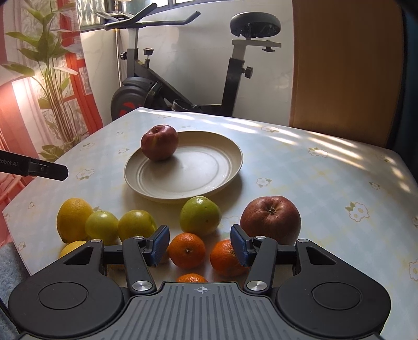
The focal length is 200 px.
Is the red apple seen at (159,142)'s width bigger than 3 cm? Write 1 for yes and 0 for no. 1
